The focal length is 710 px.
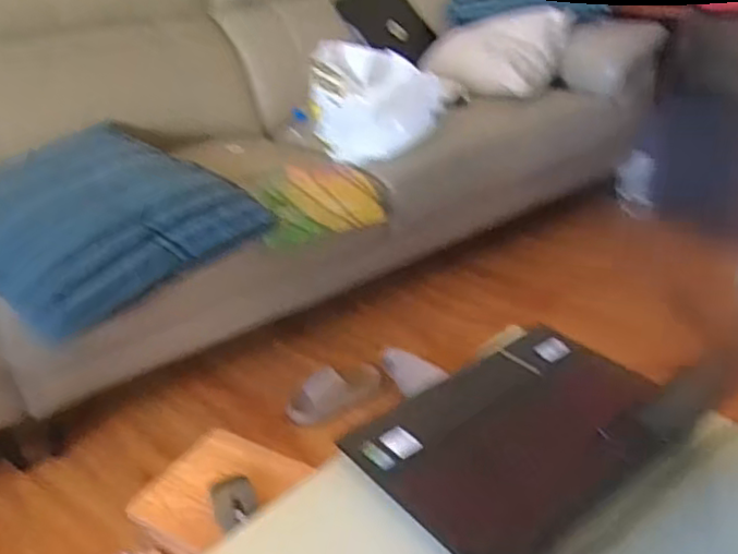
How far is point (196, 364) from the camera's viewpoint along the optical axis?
152.6 cm

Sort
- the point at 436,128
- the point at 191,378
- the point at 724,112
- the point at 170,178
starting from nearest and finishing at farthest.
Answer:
the point at 170,178 < the point at 191,378 < the point at 436,128 < the point at 724,112

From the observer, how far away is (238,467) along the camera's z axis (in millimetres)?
1056

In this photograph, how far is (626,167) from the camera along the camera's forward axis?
2.22m

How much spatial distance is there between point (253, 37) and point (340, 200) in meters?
0.69

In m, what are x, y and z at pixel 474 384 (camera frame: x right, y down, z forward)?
(0.133, 0.135, 0.891)

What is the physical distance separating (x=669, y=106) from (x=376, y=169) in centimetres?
102.3

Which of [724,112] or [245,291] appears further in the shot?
[724,112]

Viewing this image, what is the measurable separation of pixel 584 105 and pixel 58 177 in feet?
4.68

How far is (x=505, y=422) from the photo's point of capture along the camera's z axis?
803 mm

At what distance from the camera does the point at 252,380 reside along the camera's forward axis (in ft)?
5.24

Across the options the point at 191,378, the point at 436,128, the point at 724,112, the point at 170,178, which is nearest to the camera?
the point at 170,178

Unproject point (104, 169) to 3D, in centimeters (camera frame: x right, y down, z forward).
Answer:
(-48.5, -19.7, 130.2)

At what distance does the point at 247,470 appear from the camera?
1.06 meters

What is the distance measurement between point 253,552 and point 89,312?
62.9 centimetres

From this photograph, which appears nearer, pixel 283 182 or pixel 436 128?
pixel 283 182

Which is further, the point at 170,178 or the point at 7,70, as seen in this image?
the point at 7,70

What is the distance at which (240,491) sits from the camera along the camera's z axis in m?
0.96

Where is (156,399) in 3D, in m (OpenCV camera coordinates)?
(-0.441, 0.254, 1.473)

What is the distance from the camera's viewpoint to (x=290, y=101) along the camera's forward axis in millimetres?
1963

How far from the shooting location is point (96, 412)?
141.1cm

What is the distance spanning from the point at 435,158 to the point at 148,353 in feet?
2.59

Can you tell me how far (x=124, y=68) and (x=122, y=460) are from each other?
96.7 cm
